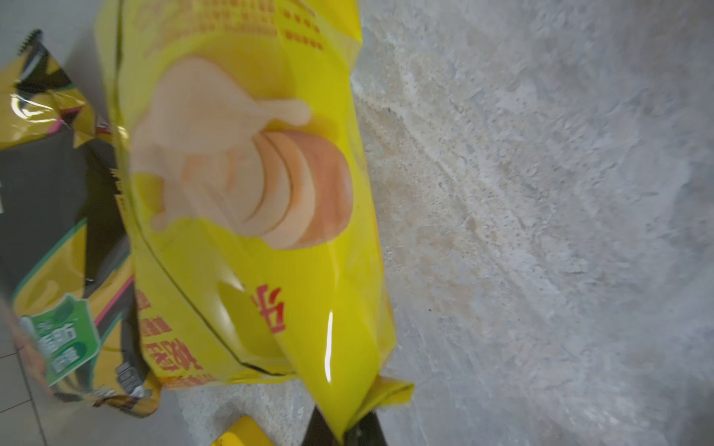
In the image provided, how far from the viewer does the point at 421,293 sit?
0.424ft

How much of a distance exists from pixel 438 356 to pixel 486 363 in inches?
0.86

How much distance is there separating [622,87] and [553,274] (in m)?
0.08

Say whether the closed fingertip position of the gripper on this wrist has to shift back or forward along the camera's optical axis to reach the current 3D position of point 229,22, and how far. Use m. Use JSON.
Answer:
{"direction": "back", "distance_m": 0.033}

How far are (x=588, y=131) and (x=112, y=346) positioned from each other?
0.793 ft

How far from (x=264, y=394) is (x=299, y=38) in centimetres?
18.3

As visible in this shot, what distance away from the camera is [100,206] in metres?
0.14

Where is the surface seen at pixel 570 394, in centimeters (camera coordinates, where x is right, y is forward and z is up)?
(9.9, 11.0, -6.7)

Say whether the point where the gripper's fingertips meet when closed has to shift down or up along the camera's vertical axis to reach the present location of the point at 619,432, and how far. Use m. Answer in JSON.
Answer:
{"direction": "down", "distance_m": 0.028}

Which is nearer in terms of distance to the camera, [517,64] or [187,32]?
[187,32]

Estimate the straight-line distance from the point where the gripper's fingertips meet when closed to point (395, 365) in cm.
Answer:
5.0

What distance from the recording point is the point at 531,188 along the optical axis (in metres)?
0.11

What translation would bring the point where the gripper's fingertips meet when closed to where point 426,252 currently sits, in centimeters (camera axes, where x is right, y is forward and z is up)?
(4.1, 3.3, 4.1)

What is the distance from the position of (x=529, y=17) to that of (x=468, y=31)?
0.03 metres

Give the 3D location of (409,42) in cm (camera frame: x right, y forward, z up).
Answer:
(3.2, 12.7, 9.1)

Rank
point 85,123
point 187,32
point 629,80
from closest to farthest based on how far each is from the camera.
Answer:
point 187,32 → point 629,80 → point 85,123

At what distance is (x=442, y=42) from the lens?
12.2 centimetres

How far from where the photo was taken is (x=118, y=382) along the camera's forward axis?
0.415ft

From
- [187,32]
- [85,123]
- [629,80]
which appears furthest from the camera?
[85,123]

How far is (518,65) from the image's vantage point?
0.11 m

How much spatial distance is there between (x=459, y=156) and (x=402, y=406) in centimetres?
12.5

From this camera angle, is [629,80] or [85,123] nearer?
[629,80]

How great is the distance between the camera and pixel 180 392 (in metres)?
0.19

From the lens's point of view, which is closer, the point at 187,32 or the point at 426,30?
the point at 187,32

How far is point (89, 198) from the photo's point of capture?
138 millimetres

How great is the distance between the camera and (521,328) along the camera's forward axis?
0.378ft

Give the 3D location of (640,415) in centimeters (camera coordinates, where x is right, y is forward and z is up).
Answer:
(12.1, 10.3, -7.0)
